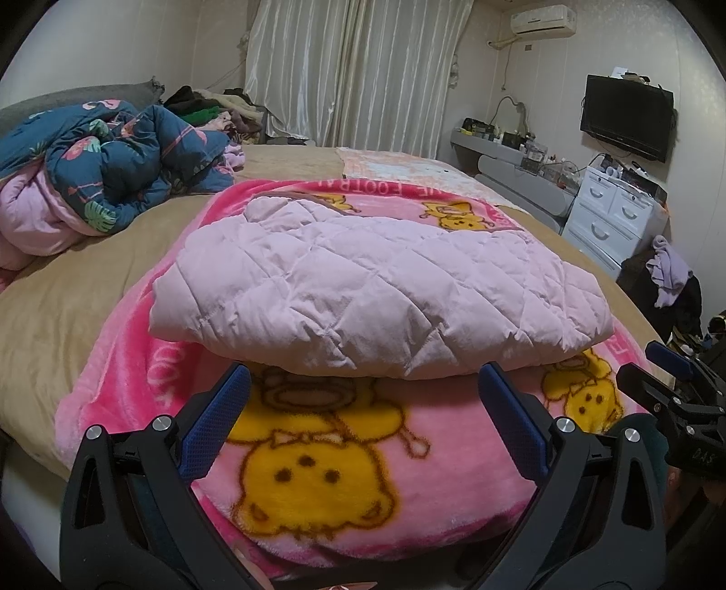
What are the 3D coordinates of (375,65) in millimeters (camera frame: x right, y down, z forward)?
(125, -2176, 2076)

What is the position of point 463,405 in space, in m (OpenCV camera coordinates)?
(0.107, 0.124, 0.266)

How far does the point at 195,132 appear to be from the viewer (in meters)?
0.669

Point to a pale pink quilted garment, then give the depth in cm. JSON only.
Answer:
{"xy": [377, 291], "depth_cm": 24.0}

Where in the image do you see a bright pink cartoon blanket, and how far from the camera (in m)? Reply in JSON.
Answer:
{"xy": [318, 463], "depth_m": 0.203}

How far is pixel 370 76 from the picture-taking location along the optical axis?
214.7cm

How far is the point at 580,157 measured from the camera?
142.9 centimetres

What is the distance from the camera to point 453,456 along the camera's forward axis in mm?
218

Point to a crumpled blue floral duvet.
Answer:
(114,173)

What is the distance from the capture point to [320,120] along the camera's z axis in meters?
2.337

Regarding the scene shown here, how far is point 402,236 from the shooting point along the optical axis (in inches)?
12.92

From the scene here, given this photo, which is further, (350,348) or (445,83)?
(445,83)

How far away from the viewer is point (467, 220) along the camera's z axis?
0.734 metres

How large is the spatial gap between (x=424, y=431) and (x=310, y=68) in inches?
115.54

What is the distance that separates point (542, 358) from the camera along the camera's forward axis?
0.260 metres

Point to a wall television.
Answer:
[626,118]

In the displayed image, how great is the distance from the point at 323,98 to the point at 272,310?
2.728 meters

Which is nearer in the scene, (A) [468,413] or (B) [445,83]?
(A) [468,413]

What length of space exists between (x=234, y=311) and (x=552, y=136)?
259.3 cm

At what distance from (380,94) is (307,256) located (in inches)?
109.25

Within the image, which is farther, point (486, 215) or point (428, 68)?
point (428, 68)
